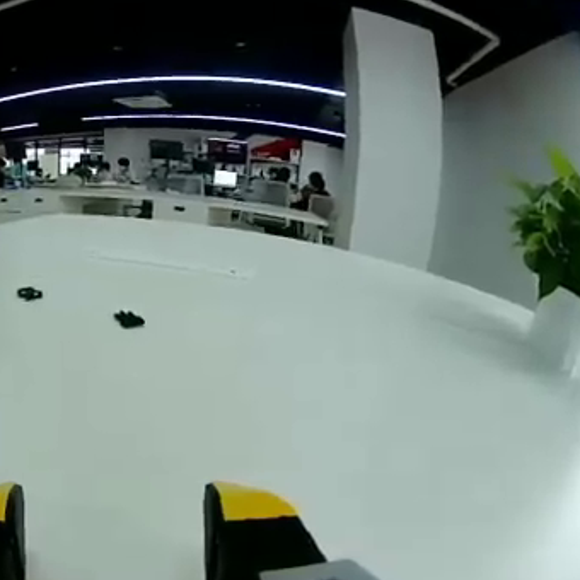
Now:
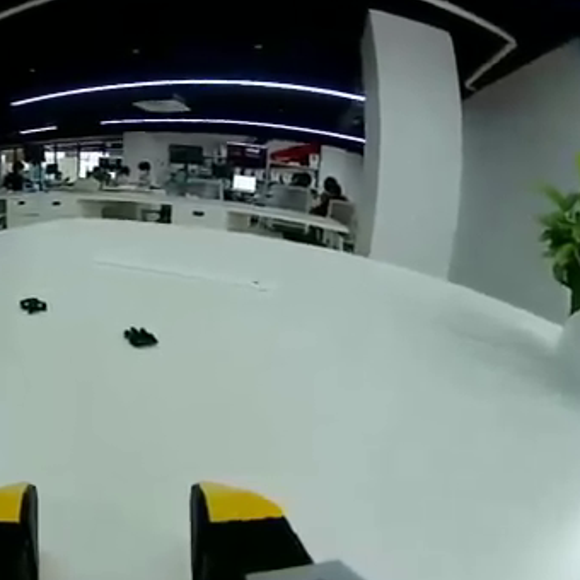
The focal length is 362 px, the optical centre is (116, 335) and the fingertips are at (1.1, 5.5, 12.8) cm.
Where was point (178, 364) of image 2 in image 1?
[167, 353]
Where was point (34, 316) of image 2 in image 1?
[30, 304]
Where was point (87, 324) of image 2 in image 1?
[79, 314]
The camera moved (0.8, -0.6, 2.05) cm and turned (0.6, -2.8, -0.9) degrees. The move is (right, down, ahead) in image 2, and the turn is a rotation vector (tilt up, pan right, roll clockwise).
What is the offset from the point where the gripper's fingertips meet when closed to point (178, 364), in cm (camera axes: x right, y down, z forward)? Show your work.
Match in image 1: (167, 353)
Lens distortion: small
Corrected for the turn = (167, 353) rotated by (-0.6, 2.8, 0.9) degrees = (185, 358)
Parallax in x = 185 - 178 = 7 px, too small to triangulate
Depth by eye ≈ 26.9 cm
Right of the camera = (x - centre x) * depth / focal length = (178 - 116) * 26.9 / 362 = 4.6 cm
Down from the camera = (y - centre y) * depth / focal length = (364 - 335) * 26.9 / 362 = 2.2 cm
Offset = (right, down, depth) - fingertips = (4.6, 2.2, 26.9) - (1.1, 5.5, 12.8) = (3.5, -3.3, 14.1) cm
Between the fingers? no
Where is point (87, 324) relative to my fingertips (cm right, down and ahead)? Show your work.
Match in image 1: (79, 314)
Lens distortion: small
Corrected for the turn = (79, 314) rotated by (-0.6, 2.8, 0.9) degrees = (97, 317)
Parallax in x = 97 - 87 = 10 px
Pixels from centre = 97 - 116 = -19 px
Depth = (focal length * move right - pixels from centre * move ahead) / parallax = (362 * 0.8 - (-19) * 2.05) / 10 = (289.6 - (-38.95)) / 10 = 328.55 / 10 = 32.9 cm
Right of the camera = (x - centre x) * depth / focal length = (87 - 116) * 32.9 / 362 = -2.6 cm
Down from the camera = (y - centre y) * depth / focal length = (324 - 335) * 32.9 / 362 = -1.0 cm
Offset = (right, down, depth) - fingertips = (-2.6, -1.0, 32.9) - (1.1, 5.5, 12.8) = (-3.7, -6.5, 20.1) cm
Between the fingers? no
